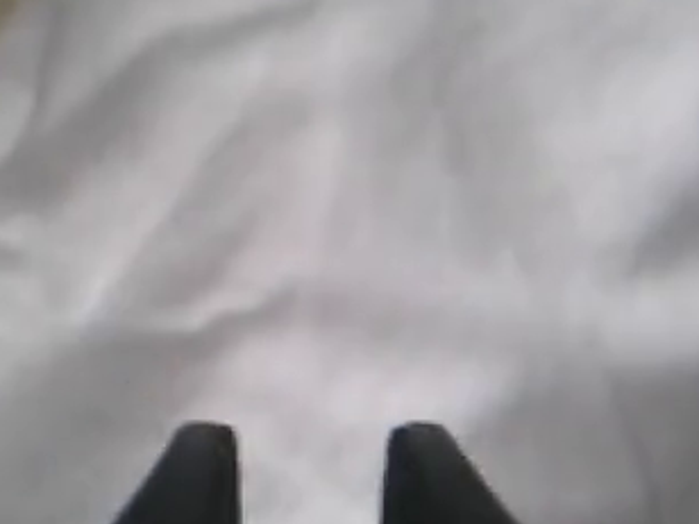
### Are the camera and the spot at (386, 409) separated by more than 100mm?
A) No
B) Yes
B)

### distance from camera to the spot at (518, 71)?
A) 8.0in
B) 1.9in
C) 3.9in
A)

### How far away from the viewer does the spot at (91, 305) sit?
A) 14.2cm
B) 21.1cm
B)

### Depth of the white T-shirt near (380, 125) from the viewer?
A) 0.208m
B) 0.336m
A)

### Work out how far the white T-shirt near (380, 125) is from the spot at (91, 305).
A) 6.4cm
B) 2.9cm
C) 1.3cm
A)

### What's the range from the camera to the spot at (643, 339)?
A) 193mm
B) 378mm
A)

